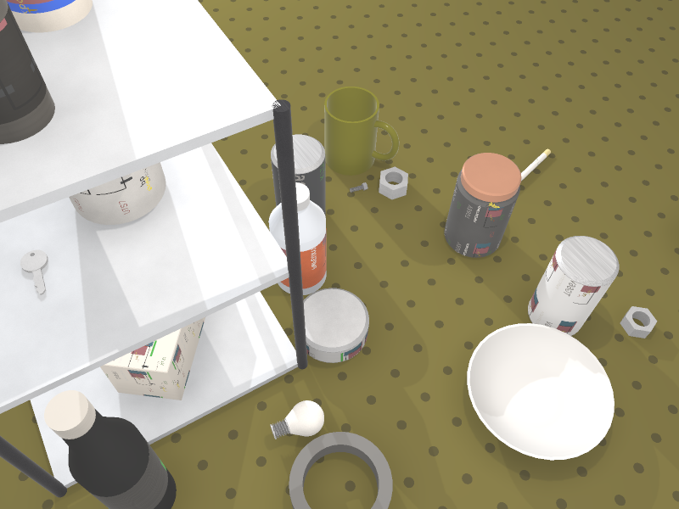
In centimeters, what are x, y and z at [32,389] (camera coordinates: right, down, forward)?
(-23.9, 10.6, 47.4)

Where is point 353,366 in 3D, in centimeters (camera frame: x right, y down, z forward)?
(1.6, 12.9, 70.3)

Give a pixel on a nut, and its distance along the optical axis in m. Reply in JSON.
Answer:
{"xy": [641, 316], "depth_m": 0.738}

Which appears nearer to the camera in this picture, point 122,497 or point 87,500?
point 122,497

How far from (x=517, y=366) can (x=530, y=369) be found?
0.015m

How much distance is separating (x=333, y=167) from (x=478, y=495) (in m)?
0.475

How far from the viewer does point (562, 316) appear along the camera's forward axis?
2.254 ft

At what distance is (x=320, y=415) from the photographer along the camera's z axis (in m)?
0.637

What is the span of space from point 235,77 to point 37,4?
0.147m

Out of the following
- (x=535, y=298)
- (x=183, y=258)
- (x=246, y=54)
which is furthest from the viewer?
(x=246, y=54)

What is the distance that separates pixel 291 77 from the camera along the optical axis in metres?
1.002

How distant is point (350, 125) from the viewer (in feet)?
2.620

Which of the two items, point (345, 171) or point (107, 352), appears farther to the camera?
point (345, 171)

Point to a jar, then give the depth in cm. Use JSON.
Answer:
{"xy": [482, 204], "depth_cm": 70.7}

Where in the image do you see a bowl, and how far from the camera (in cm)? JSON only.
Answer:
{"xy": [541, 391], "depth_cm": 68.4}

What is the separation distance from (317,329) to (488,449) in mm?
225

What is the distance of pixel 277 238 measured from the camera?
676 mm

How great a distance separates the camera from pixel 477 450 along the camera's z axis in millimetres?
648

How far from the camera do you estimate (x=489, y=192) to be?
0.694 meters

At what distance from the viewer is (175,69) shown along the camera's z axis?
41.1 centimetres

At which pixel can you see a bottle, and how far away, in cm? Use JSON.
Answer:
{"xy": [109, 455], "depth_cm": 47.3}
